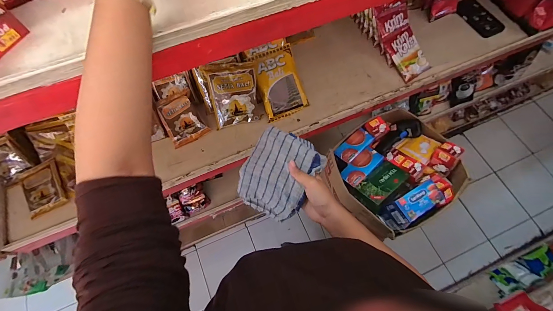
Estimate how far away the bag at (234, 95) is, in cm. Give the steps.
Endpoints: (224, 63), (238, 124)
Real span ≈ 16.2 cm
Span in the image = √((238 - 224)² + (124 - 63)²) = 63 px
Focal length ≈ 260 px
Depth = focal length × real span / span in the image = 260 × 16.2 / 63 = 66.9 cm
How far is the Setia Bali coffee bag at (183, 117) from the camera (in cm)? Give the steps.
Endpoints: (170, 97), (194, 141)
Real span ≈ 13.5 cm
Span in the image = √((194 - 170)² + (141 - 97)²) = 50 px
Depth = focal length × real span / span in the image = 260 × 13.5 / 50 = 70.2 cm
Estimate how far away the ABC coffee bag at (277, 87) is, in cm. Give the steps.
Endpoints: (267, 50), (290, 115)
Real span ≈ 18.5 cm
Span in the image = √((290 - 267)² + (115 - 50)²) = 69 px
Depth = focal length × real span / span in the image = 260 × 18.5 / 69 = 69.7 cm
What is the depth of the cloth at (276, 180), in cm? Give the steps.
Endpoints: (299, 137), (258, 211)
Real span ≈ 15.9 cm
Span in the image = √((299 - 258)² + (211 - 137)²) = 85 px
Depth = focal length × real span / span in the image = 260 × 15.9 / 85 = 48.6 cm
